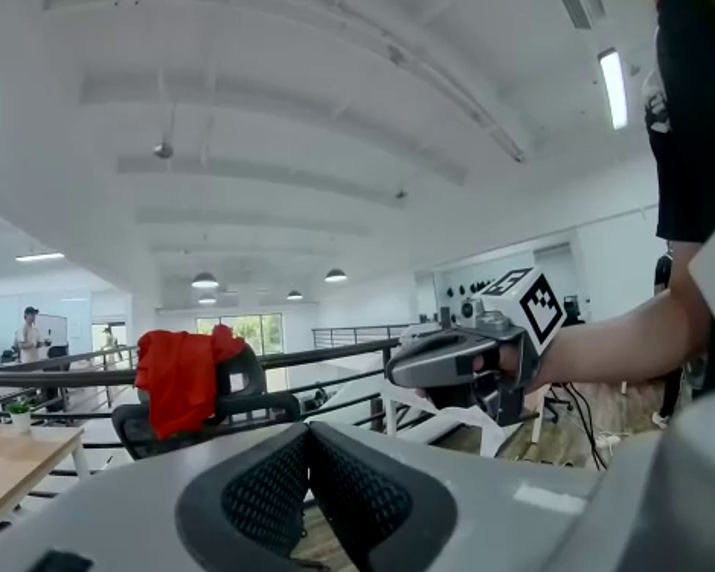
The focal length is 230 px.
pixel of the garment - (182, 377)
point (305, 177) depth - 12.8 feet
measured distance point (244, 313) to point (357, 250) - 13.2 feet
